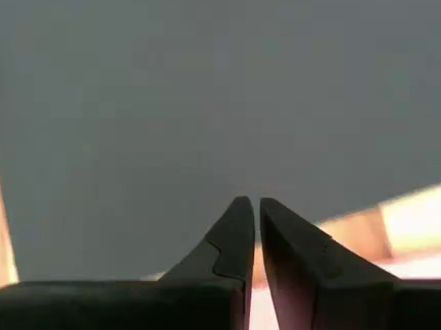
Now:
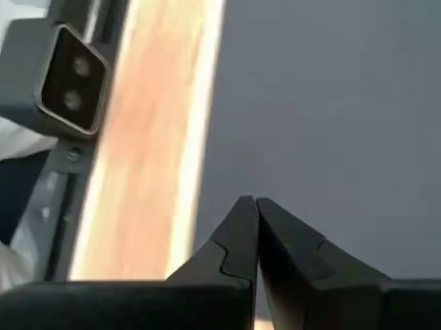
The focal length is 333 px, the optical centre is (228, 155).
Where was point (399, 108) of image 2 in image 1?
[205, 21]
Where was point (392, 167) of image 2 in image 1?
[209, 76]
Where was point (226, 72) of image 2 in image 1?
[32, 26]
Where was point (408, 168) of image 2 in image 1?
[223, 73]
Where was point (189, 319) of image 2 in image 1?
on the gripper
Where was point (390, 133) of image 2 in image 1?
[201, 46]
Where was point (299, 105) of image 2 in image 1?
[112, 40]
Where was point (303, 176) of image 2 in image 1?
[129, 106]
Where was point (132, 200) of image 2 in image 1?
out of view
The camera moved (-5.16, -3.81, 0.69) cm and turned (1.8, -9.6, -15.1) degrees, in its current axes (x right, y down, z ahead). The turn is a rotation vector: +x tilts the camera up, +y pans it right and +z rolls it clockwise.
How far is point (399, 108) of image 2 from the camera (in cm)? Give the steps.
In image 1: (205, 21)
Lens distortion: small
Without the rotation = (205, 21) rotated by (-1.8, 9.6, 15.1) degrees = (295, 37)
Parallax in x = 295 - 399 = -104 px
Pixels from centre = 295 - 228 = 67 px
Depth = (focal length × move right - pixels from centre × move ahead) / parallax = (333 × (-5.16) - 67 × 0.69) / (-104) = (-1718.28 - 46.23) / (-104) = -1764.51 / (-104) = 17.0 cm
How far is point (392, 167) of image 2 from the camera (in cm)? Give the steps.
In image 1: (209, 76)
Lens distortion: small
Without the rotation = (209, 76) rotated by (-1.8, 9.6, 15.1) degrees = (284, 91)
Parallax in x = 284 - 392 = -108 px
Pixels from centre = 284 - 228 = 56 px
Depth = (focal length × move right - pixels from centre × move ahead) / parallax = (333 × (-5.16) - 56 × 0.69) / (-108) = (-1718.28 - 38.64) / (-108) = -1756.92 / (-108) = 16.3 cm
